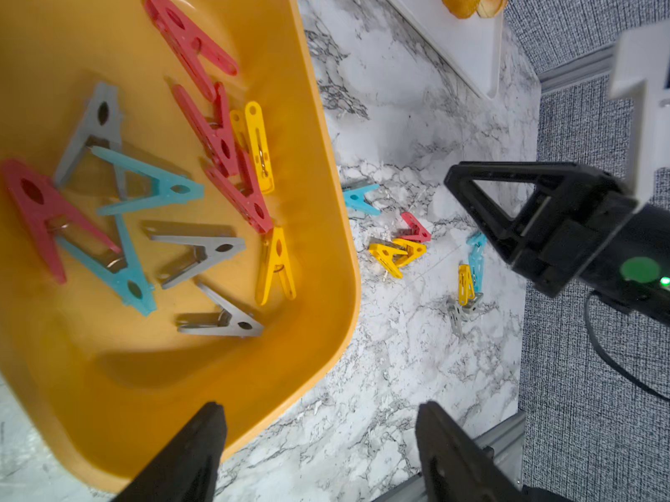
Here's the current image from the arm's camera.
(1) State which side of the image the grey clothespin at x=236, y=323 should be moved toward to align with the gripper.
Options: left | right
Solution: right
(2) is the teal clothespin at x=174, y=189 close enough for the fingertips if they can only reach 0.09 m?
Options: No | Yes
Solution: No
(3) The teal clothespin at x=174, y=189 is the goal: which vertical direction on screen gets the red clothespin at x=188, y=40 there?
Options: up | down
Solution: down
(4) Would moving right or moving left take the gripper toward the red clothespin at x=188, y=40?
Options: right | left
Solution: left
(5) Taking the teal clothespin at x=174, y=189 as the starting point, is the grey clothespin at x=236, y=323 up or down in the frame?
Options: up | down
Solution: down
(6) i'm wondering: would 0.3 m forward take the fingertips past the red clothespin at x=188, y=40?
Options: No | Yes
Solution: Yes
